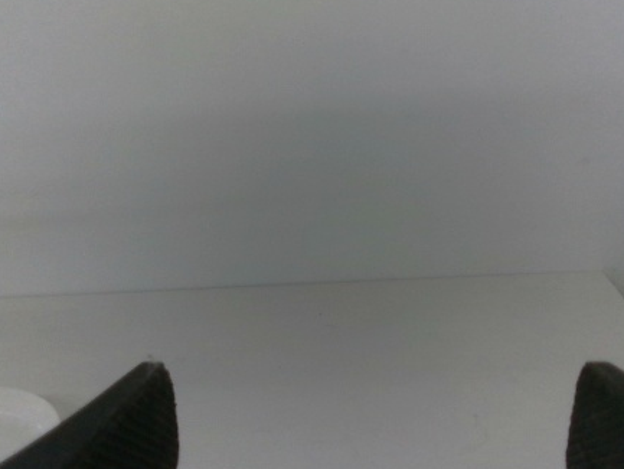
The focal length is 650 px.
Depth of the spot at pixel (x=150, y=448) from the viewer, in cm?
10.5
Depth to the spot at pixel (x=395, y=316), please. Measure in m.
0.593
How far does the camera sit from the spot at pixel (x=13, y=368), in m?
0.557
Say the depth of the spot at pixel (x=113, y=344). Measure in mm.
583
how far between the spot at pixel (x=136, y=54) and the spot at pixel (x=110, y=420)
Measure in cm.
55.5
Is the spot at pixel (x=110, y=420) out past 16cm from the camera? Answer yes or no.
no
